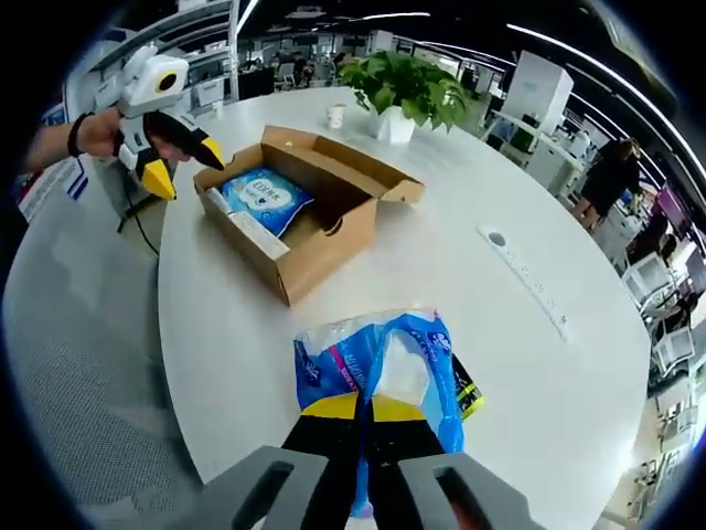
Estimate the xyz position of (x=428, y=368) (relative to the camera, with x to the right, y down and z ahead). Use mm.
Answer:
(34, 44, 112)

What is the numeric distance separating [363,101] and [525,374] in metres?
0.877

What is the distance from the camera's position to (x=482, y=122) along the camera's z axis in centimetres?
333.9

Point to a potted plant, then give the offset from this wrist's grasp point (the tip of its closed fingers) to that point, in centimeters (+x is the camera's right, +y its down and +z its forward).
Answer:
[403,89], offset (9.3, -55.8, 31.4)

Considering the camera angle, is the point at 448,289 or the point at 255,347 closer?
the point at 255,347

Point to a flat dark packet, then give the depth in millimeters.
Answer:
(466, 389), 243 millimeters

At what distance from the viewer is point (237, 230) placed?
256 mm

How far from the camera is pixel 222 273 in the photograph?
0.299 metres

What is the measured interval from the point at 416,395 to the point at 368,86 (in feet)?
2.273

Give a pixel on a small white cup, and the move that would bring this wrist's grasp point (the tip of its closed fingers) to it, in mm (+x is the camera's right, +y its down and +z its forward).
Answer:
(337,116), offset (-95, -599, 483)

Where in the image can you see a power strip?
(530, 282)

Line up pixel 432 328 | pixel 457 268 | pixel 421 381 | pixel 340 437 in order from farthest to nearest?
pixel 457 268, pixel 432 328, pixel 421 381, pixel 340 437

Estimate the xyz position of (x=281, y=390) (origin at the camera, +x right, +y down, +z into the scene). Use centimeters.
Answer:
(-8.9, 11.6, 22.6)

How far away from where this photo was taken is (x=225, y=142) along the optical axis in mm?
566

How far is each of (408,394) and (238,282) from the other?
0.281 m

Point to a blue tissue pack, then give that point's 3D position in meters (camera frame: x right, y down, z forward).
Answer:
[263,195], at (-0.175, -0.155, 0.362)

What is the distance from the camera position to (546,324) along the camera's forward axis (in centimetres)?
31.2

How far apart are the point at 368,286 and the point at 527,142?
16.219 ft

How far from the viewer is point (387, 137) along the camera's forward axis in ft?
1.978

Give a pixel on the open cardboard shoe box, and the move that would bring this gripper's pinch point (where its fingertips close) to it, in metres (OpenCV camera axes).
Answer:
(321,236), offset (-0.056, -0.106, 0.117)

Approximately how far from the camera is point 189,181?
0.432 meters

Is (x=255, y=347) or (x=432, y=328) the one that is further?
(x=255, y=347)

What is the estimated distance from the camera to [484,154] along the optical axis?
2.367ft
